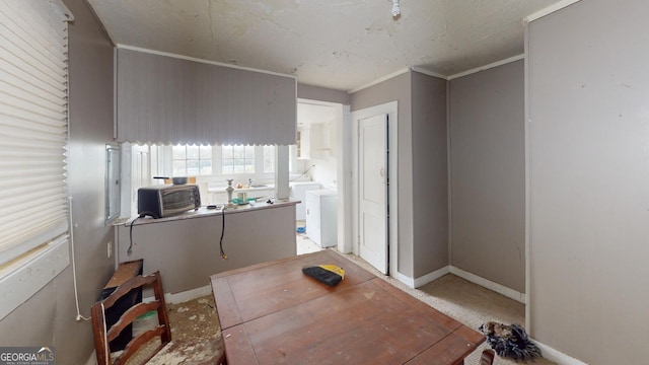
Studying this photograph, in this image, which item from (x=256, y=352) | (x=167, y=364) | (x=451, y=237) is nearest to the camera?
(x=256, y=352)

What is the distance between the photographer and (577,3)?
1.52m

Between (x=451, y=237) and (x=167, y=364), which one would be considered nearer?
(x=167, y=364)

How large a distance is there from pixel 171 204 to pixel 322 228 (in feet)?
7.02

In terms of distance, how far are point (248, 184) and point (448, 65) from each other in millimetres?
4099

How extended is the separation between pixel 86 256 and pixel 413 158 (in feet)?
9.07

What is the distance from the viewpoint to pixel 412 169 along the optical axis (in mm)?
2662

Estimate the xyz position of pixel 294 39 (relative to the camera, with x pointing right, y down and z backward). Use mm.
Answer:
(-244, -1170, -2039)

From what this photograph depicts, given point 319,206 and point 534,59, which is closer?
point 534,59

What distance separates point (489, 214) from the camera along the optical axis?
264 cm

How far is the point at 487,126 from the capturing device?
2613 millimetres

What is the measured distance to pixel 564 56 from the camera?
1.58 metres

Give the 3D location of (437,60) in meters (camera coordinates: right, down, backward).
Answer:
(1.12, -1.21, -2.48)

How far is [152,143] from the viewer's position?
2.28 metres

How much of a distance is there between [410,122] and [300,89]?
4.60 feet

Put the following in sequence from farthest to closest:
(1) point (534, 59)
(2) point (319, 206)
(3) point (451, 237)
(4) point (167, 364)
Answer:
1. (2) point (319, 206)
2. (3) point (451, 237)
3. (1) point (534, 59)
4. (4) point (167, 364)

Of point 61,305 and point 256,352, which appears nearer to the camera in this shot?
point 256,352

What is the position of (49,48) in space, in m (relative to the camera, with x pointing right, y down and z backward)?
(-1.25, -0.61, -1.14)

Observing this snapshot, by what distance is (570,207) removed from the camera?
159 cm

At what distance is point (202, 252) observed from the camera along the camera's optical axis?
249 centimetres

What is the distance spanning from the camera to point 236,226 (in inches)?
105

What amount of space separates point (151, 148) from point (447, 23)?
3.70 metres

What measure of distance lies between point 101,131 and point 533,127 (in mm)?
3069
